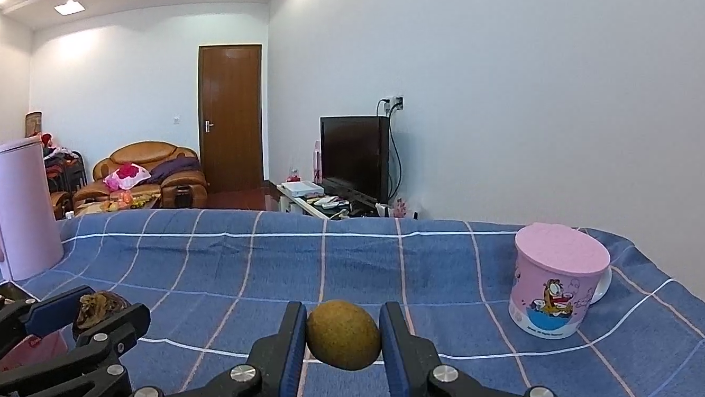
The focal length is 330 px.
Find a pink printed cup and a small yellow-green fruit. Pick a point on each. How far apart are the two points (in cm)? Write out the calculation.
Pink printed cup: pixel (561, 264), depth ≈ 22.8 cm
Small yellow-green fruit: pixel (343, 336), depth ≈ 10.7 cm
Gap in the image plane ≈ 18.6 cm
Depth gap = 22.8 - 10.7 = 12.1 cm
Distance = √(gap in the image plane² + depth gap²) = √(18.6² + 12.1²) = 22.2 cm
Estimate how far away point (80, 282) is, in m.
0.334
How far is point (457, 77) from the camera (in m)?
1.199
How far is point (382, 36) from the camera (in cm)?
162.0
